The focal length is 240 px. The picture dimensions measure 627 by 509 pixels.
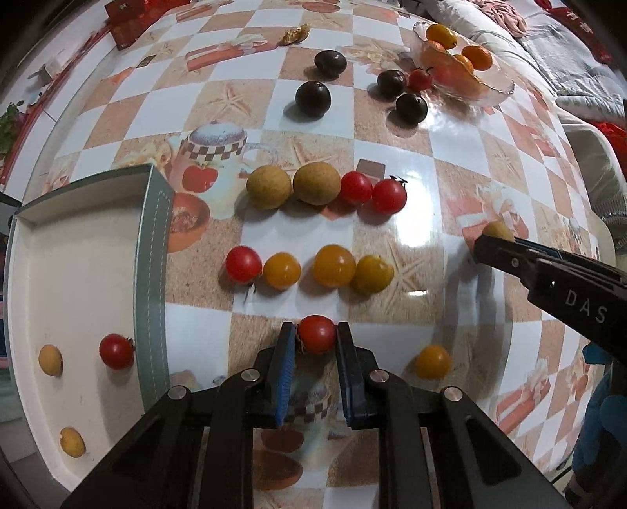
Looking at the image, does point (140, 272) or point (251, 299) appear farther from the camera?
point (251, 299)

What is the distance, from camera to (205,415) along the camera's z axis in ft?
0.20

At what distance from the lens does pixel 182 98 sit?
151mm

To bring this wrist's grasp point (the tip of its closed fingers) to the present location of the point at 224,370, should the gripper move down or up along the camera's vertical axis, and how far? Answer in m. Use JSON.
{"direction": "down", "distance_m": 0.026}

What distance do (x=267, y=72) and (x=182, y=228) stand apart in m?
0.16

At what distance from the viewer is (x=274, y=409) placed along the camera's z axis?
0.07 m

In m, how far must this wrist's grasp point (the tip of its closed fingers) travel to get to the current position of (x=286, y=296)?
0.03

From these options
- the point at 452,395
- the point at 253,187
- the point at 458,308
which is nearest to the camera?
the point at 452,395

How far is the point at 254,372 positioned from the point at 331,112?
180 millimetres

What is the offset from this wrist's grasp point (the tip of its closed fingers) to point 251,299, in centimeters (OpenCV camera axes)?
(-3.7, -1.6, 0.4)

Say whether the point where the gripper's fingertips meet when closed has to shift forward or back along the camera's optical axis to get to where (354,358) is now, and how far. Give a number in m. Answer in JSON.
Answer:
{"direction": "back", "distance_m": 0.042}

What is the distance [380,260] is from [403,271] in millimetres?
27

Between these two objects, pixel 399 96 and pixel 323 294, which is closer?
pixel 323 294

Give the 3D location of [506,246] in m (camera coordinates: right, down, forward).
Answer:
(0.111, -0.012, 0.109)

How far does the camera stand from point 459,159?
16.6 centimetres

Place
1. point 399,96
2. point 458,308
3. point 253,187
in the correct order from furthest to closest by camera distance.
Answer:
point 399,96, point 458,308, point 253,187

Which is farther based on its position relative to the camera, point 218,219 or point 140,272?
point 218,219

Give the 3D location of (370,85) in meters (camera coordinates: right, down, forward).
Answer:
(0.050, -0.165, 0.169)

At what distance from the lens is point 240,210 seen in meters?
0.14

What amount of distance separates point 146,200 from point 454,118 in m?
0.26

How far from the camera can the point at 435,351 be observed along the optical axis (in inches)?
4.85

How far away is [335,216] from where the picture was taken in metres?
0.15

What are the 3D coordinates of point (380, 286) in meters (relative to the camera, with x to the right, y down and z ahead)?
(0.035, 0.011, 0.127)

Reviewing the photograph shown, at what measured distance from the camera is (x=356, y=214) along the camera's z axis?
148mm

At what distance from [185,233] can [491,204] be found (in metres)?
0.24

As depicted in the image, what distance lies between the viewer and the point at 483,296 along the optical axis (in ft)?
0.49

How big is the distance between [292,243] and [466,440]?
128 millimetres
